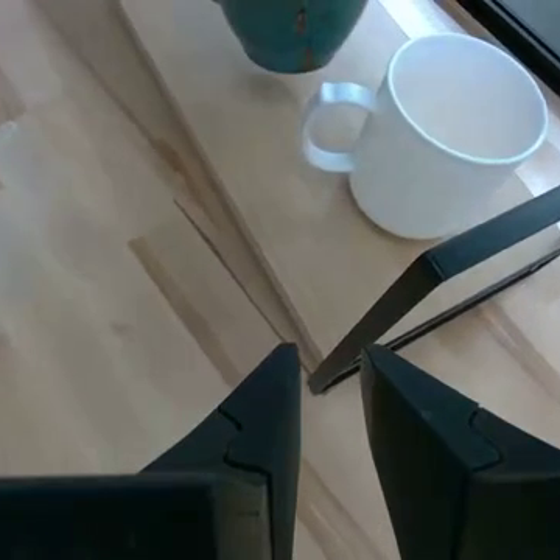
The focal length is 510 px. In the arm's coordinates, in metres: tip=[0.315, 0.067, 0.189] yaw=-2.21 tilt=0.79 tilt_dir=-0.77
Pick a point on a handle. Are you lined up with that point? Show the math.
Handle: pixel (336, 94)
Where the gripper would land if lowered straight down: (265, 456)
Error right in the picture ≈ 0.020 m
Error up in the picture ≈ 0.161 m
Picture right, in the arm's axes = (cos(yaw), sin(yaw)) = (cos(-2.21), sin(-2.21)) = (-0.597, -0.803)
Picture up, in the arm's axes = (-sin(yaw), cos(yaw)) = (0.803, -0.597)
Move = error right · picture right + error up · picture up = 0.020 · (-0.597, -0.803) + 0.161 · (0.803, -0.597) = (0.117, -0.112) m
New position = tip + move = (0.315, 0.067) + (0.117, -0.112) = (0.432, -0.045) m
Length of the move = √(0.117² + (-0.112)²) = 0.162 m
Lined up (within 0.02 m)? 0.162 ≥ 0.02, so no
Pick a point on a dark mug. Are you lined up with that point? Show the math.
Dark mug: pixel (291, 31)
Where the gripper would land if lowered straight down: (265, 456)
Error right in the picture ≈ -0.003 m
Error up in the picture ≈ 0.210 m
Picture right, in the arm's axes = (cos(yaw), sin(yaw)) = (cos(-2.21), sin(-2.21)) = (-0.597, -0.803)
Picture up, in the arm's axes = (-sin(yaw), cos(yaw)) = (0.803, -0.597)
Move = error right · picture right + error up · picture up = -0.003 · (-0.597, -0.803) + 0.210 · (0.803, -0.597) = (0.170, -0.123) m
New position = tip + move = (0.315, 0.067) + (0.170, -0.123) = (0.485, -0.056) m
Length of the move = √(0.170² + (-0.123)²) = 0.210 m
Lined up (within 0.02 m)? 0.210 ≥ 0.02, so no
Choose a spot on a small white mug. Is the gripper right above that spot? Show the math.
Small white mug: pixel (458, 119)
Where the gripper would land if lowered straight down: (265, 456)
Error right in the picture ≈ 0.098 m
Error up in the picture ≈ 0.179 m
Picture right, in the arm's axes = (cos(yaw), sin(yaw)) = (cos(-2.21), sin(-2.21)) = (-0.597, -0.803)
Picture up, in the arm's axes = (-sin(yaw), cos(yaw)) = (0.803, -0.597)
Move = error right · picture right + error up · picture up = 0.098 · (-0.597, -0.803) + 0.179 · (0.803, -0.597) = (0.085, -0.186) m
New position = tip + move = (0.315, 0.067) + (0.085, -0.186) = (0.400, -0.119) m
Length of the move = √(0.085² + (-0.186)²) = 0.205 m
Lined up (within 0.02 m)? 0.205 ≥ 0.02, so no
